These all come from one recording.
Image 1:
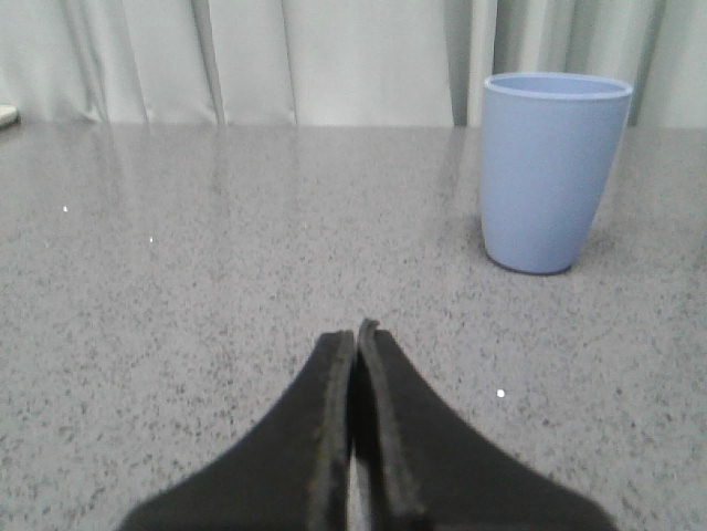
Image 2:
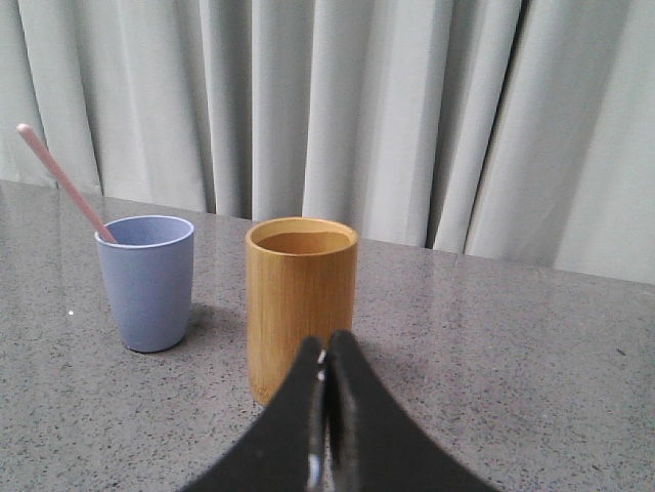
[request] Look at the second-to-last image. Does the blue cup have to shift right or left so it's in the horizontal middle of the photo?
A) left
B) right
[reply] A) left
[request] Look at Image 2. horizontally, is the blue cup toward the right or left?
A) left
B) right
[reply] A) left
